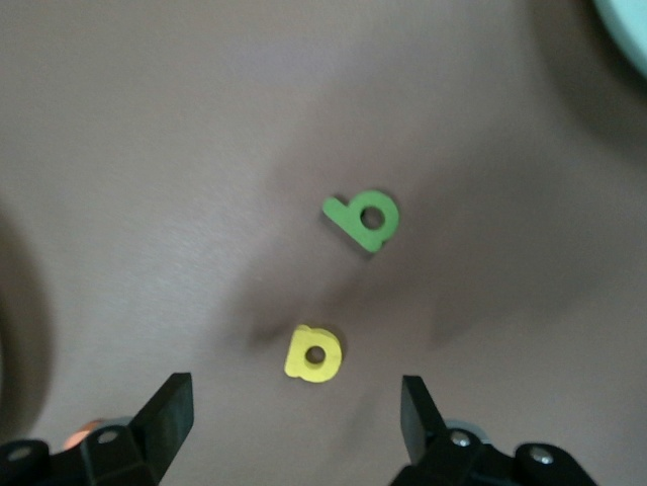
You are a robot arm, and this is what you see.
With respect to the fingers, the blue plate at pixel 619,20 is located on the right.
